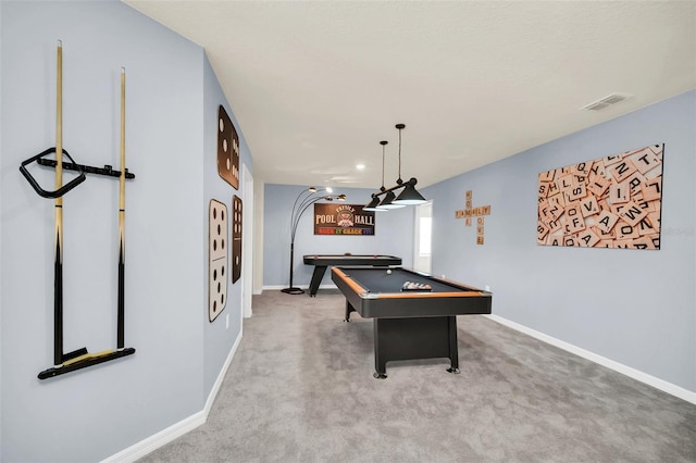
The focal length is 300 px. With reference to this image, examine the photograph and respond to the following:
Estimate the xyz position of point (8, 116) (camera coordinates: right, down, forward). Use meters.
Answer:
(-1.33, -0.45, 1.17)

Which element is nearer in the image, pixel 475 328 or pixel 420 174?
pixel 475 328

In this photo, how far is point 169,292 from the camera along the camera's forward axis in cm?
171

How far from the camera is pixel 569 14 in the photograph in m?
1.55

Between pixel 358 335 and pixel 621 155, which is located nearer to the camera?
pixel 621 155

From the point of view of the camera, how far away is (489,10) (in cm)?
152

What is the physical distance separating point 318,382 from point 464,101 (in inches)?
106

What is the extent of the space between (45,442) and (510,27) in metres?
3.01

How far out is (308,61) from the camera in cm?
201

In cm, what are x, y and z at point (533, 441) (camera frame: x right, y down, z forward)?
(112, 128, 182)

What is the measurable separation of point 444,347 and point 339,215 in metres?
4.55

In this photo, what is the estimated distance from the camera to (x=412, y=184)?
10.2 feet

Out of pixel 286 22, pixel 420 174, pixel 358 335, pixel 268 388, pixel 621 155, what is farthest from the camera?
pixel 420 174

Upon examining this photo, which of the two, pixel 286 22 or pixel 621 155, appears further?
pixel 621 155

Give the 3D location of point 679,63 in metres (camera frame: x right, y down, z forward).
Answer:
(2.19, -1.11, 1.98)

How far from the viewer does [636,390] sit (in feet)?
8.07

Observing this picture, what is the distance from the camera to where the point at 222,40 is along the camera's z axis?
1.81 metres

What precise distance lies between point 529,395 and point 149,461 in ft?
8.43

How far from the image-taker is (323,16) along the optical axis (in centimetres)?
159

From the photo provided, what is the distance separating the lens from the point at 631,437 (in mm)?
1877

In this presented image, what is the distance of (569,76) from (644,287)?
6.48 feet

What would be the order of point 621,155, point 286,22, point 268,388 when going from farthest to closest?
point 621,155
point 268,388
point 286,22

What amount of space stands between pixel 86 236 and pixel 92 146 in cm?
43
